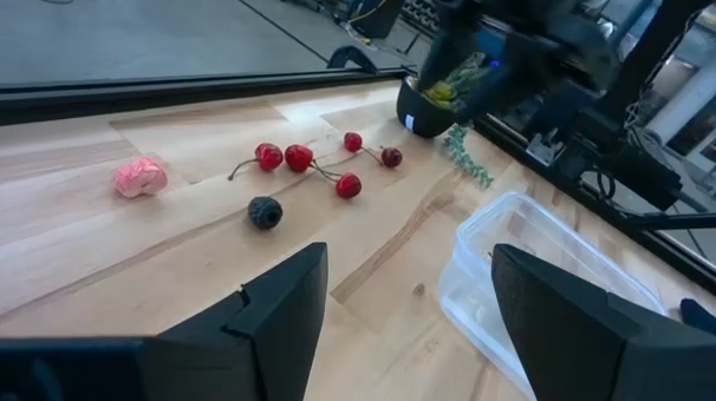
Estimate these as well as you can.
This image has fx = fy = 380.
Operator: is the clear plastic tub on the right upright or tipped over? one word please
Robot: upright
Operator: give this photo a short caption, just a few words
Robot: robot gripper over a wooden table with cherries
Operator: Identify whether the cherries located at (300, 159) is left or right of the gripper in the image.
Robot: left
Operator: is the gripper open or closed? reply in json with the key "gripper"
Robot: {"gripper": "open"}
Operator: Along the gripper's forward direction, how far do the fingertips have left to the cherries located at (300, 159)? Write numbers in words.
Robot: twenty-five centimetres
